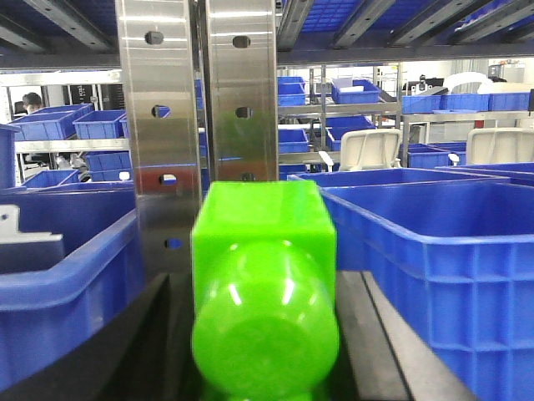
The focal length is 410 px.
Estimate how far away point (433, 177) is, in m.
0.777
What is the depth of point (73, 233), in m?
0.638
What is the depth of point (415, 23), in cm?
87.4
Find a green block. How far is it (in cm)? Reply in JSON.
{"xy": [264, 251], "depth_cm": 8.9}
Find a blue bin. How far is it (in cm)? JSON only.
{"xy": [434, 251], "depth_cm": 26.9}
